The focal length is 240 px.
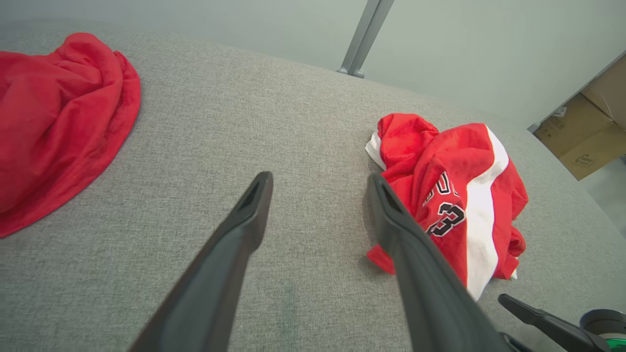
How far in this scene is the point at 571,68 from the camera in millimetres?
783

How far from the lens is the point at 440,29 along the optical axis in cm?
64.2

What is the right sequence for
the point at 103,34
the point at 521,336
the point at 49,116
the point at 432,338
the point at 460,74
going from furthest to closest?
the point at 460,74
the point at 103,34
the point at 521,336
the point at 49,116
the point at 432,338

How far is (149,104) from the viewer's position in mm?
226

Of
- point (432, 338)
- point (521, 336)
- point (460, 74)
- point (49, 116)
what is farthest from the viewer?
point (460, 74)

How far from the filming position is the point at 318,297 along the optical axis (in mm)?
174

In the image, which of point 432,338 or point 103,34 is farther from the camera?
point 103,34

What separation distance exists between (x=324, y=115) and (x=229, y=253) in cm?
25.1

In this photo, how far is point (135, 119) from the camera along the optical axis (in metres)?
0.211

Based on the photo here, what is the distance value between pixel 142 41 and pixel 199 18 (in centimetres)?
29.9

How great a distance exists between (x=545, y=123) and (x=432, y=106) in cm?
100.5

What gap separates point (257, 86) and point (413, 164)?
204 mm

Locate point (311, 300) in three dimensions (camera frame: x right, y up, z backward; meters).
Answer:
(0.000, -0.096, -0.172)

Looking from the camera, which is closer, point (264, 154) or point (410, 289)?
point (410, 289)

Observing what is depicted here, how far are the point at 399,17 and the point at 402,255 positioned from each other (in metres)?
0.705

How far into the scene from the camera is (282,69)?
349 millimetres

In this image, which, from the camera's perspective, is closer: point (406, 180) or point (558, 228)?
point (406, 180)

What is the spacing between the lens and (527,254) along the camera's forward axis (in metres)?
0.266

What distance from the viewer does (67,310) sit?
127 millimetres

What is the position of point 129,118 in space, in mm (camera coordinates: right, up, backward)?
(-157, 44, -202)

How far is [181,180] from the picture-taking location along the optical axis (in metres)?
0.191

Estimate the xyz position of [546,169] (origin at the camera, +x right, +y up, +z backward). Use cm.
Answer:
(44.1, -0.1, -43.1)

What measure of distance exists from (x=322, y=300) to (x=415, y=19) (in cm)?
71.1
